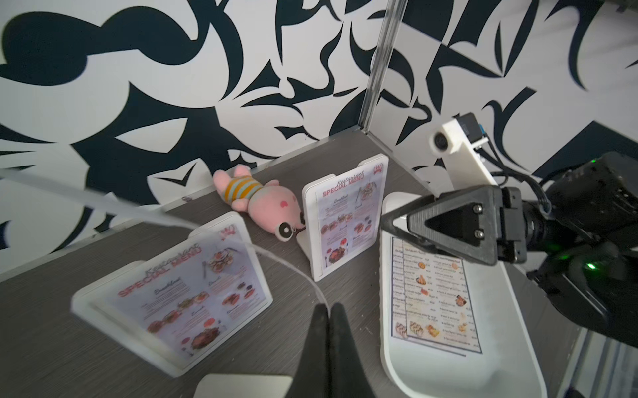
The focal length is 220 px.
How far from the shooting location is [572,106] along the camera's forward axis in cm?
40.1

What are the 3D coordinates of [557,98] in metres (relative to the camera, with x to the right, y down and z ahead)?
(0.431, -0.162, 0.412)

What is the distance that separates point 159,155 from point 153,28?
221 mm

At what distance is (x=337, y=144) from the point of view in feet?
2.391

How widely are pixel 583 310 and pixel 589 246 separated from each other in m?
0.060

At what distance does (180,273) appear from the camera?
0.871 ft

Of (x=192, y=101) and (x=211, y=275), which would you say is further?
(x=192, y=101)

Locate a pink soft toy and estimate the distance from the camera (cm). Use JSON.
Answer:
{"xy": [255, 196], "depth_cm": 46.0}

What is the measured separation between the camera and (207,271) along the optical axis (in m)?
0.291

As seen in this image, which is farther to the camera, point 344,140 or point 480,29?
point 344,140

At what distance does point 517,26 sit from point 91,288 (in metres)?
0.725

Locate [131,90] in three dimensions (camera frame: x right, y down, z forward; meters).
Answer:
(-0.323, -0.158, 0.371)

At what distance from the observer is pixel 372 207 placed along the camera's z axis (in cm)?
43.4

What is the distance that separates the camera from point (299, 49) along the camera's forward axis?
516 mm

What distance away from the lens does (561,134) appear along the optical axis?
427 mm

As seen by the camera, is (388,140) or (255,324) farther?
(388,140)

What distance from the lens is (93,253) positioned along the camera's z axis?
0.431m

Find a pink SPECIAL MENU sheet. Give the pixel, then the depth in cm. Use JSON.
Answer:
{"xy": [345, 221], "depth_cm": 41.0}

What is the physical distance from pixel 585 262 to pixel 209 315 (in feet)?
1.460
